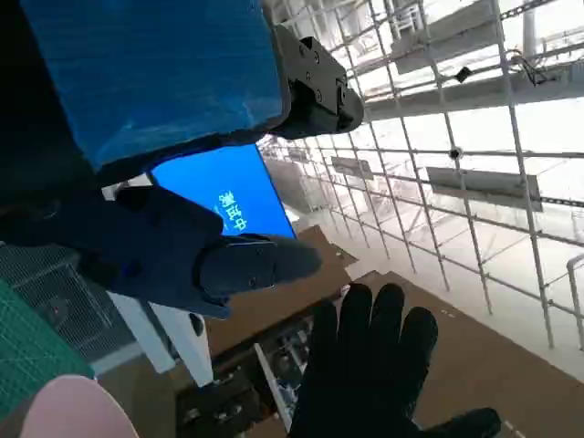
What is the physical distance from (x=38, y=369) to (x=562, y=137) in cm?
284.9

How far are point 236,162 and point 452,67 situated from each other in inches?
95.20

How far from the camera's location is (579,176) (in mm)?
2280

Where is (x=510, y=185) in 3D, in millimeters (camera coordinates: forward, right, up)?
(2749, 1702, 277)

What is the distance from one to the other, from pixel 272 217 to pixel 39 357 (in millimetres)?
674

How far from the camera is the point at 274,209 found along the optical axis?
103.8 centimetres

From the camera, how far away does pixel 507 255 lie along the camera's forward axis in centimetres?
299.6

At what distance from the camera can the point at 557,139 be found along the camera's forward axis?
2.314m

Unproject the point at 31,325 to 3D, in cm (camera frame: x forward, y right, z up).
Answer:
(45.3, -33.1, -13.3)

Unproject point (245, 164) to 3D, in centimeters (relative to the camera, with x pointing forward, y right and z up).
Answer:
(100.0, -12.8, 15.8)

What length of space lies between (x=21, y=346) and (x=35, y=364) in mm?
29

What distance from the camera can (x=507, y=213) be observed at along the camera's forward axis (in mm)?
2914

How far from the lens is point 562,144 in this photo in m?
2.290

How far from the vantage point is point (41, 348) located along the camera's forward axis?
45.4cm

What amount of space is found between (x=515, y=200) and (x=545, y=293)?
73.1 cm

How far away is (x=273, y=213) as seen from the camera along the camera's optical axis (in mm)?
1038

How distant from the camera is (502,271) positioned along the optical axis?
3.038 m
